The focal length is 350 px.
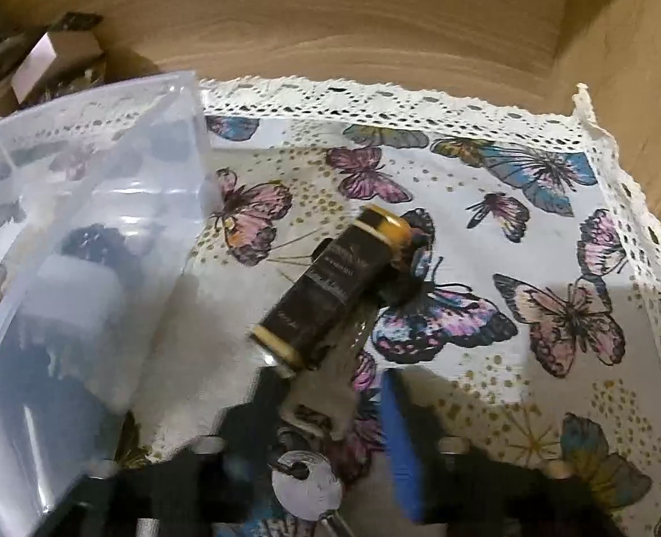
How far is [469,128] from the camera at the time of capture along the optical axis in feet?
0.702

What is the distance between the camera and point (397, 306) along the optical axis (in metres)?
0.142

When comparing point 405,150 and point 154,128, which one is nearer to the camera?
point 154,128

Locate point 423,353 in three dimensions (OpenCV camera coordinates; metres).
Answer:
(0.036, 0.032, 0.129)

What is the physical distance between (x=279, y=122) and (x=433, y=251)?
137 mm

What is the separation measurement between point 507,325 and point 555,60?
257mm

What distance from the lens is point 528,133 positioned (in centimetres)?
20.9

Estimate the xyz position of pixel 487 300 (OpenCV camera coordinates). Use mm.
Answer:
(68, 13, 142)

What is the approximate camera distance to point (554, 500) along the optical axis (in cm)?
4.8

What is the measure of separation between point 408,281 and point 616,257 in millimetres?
132

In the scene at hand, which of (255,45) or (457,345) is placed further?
(255,45)

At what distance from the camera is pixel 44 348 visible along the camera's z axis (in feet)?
0.232

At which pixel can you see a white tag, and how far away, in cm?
[307,489], 9.4 cm

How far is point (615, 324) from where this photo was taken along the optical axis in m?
0.133

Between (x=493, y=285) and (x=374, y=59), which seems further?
(x=374, y=59)

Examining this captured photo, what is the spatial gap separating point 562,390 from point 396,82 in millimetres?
275

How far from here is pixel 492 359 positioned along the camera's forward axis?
125 mm

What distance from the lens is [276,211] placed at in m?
0.175
